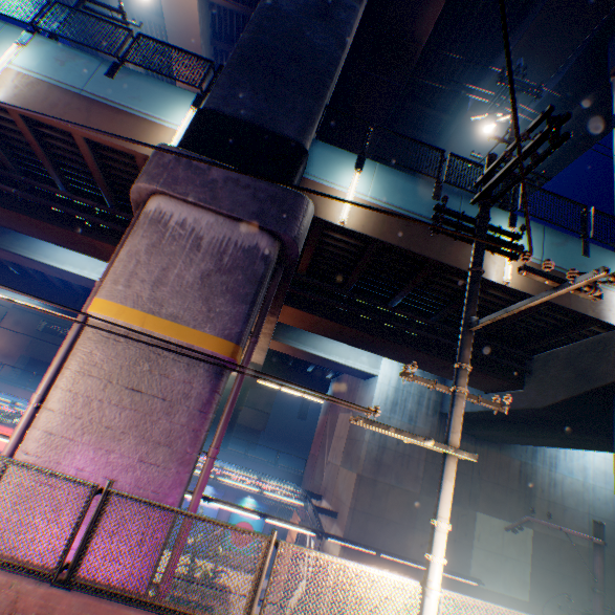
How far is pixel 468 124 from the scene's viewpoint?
842 inches

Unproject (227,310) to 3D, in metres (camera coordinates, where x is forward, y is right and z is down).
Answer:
(7.31, -1.76, 0.08)

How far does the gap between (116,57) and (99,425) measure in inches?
400

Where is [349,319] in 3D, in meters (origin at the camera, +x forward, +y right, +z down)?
(12.33, 1.52, 0.44)

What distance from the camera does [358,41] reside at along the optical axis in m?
18.6

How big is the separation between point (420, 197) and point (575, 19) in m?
14.1

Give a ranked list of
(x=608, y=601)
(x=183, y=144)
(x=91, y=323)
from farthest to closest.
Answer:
(x=608, y=601) → (x=183, y=144) → (x=91, y=323)

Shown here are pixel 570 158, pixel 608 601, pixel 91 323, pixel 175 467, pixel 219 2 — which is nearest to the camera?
pixel 175 467

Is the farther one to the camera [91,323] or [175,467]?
[91,323]

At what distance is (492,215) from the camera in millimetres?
10511

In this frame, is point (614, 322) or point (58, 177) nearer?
point (614, 322)

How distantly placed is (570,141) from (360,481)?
858 inches

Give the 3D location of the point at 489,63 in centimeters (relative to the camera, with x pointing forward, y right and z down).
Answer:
(1965, 1026, -1374)

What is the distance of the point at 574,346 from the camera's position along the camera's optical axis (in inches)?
441

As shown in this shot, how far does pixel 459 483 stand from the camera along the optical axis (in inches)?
646

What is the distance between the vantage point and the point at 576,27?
16.1 m

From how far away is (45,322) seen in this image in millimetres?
46096

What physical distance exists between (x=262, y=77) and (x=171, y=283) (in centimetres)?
673

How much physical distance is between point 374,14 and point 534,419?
66.3 ft

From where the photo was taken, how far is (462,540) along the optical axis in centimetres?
1558

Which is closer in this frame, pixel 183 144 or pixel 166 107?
pixel 183 144

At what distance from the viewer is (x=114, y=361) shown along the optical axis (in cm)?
661

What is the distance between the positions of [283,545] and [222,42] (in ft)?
87.0
